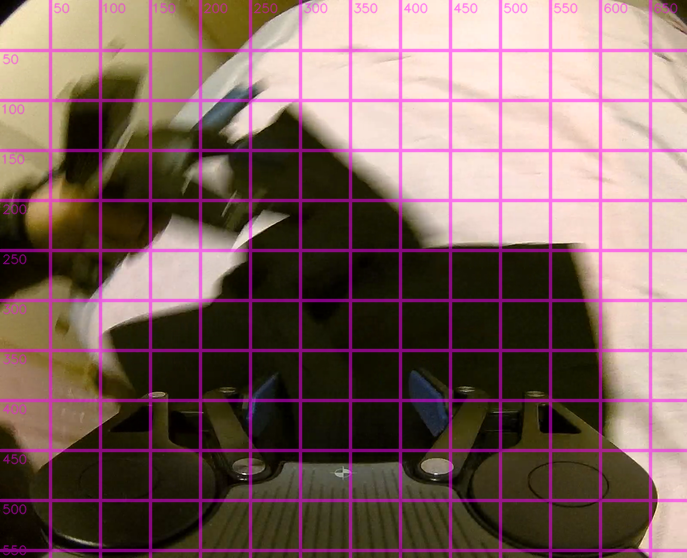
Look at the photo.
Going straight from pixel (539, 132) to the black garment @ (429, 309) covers 11.4 inches.
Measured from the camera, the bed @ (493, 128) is 13.5 inches away.
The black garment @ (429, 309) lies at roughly 11.6 inches from the camera.
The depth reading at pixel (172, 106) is 54.3 inches.
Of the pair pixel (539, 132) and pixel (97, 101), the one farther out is pixel (539, 132).
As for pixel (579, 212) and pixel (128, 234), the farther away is pixel (579, 212).
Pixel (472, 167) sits 13.5 inches from the camera.
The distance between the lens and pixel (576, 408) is 8.0 inches.
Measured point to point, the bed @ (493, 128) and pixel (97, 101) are 17.0 inches apart.
